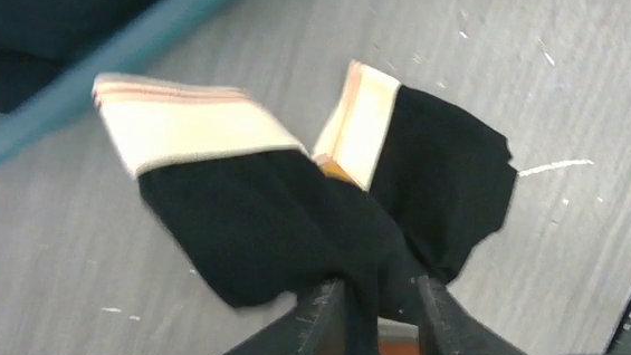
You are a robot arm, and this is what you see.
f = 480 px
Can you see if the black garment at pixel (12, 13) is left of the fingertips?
Yep.
